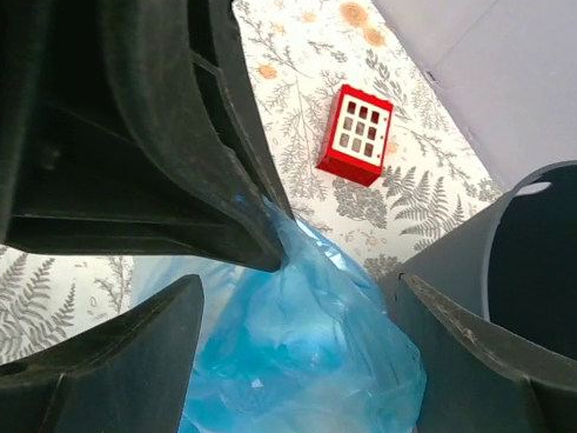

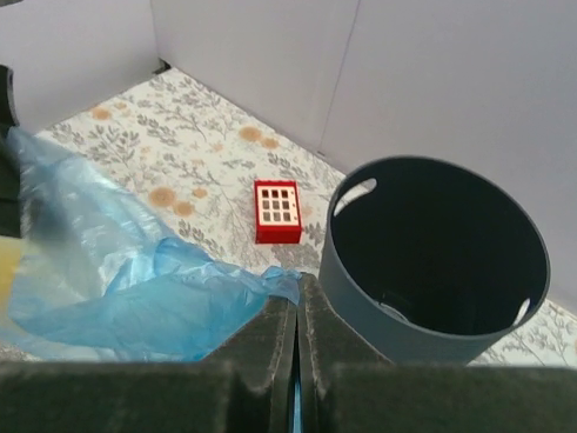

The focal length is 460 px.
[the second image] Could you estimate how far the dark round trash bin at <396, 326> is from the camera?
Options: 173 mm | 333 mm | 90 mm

333 mm

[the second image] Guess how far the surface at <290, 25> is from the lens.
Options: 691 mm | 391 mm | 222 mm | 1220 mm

691 mm

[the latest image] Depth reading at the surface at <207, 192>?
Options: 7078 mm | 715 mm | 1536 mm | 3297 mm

715 mm

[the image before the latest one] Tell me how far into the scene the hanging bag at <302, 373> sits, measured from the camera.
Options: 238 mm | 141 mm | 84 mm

141 mm

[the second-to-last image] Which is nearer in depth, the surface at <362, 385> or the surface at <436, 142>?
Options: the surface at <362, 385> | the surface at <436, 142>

the surface at <362, 385>

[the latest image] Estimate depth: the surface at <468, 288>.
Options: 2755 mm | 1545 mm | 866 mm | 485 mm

485 mm

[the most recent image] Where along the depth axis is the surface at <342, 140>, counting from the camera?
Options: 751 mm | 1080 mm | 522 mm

751 mm

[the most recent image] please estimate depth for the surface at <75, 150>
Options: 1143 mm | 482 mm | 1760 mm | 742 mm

742 mm

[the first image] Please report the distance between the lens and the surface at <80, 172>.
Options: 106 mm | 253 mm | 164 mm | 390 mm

106 mm

